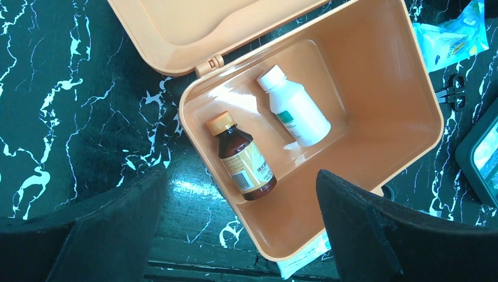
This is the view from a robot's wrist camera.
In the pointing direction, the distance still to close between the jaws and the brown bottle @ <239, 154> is 80 mm.
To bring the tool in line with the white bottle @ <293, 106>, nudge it right.
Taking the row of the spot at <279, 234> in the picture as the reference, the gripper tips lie above it.
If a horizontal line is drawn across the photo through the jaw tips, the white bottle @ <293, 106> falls above it.
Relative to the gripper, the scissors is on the right.
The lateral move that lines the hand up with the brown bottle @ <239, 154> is 3 mm left.
